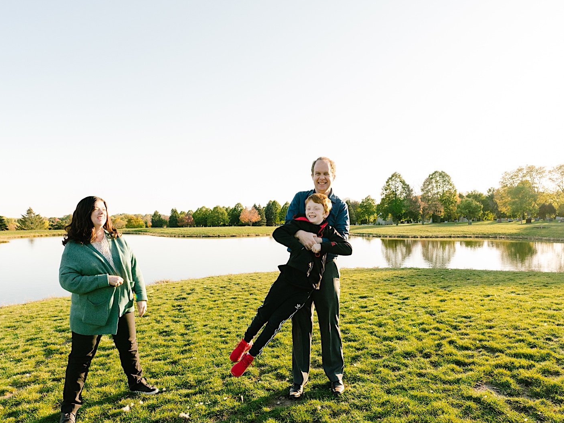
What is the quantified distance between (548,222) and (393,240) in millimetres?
33662

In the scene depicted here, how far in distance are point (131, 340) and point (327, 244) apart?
276cm

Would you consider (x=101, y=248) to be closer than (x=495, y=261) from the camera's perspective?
Yes

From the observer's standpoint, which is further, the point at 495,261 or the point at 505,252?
the point at 505,252

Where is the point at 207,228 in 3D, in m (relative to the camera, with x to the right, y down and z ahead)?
(-16.21, 4.25, 76.62)

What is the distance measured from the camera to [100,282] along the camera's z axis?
3.68 metres

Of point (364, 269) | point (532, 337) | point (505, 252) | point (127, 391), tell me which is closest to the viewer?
point (127, 391)

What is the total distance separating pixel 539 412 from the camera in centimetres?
329

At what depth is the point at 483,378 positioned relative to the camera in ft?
13.7

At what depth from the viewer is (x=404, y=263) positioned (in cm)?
1985

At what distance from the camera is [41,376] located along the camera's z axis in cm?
521

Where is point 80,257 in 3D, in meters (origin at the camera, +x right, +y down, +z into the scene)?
(-2.12, 0.52, 3.77)

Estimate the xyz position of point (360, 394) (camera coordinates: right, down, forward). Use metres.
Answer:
(0.99, 2.29, 3.94)

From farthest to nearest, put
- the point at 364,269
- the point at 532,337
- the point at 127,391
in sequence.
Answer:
1. the point at 364,269
2. the point at 532,337
3. the point at 127,391

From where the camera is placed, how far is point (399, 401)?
12.1 feet

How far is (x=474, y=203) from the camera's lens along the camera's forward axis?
217 feet

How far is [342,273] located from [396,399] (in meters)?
11.4

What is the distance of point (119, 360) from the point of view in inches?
225

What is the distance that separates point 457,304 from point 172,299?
833cm

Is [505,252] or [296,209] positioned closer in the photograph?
[296,209]

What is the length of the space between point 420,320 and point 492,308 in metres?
2.18

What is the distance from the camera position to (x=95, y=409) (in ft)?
13.1

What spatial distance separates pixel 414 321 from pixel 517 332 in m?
1.93
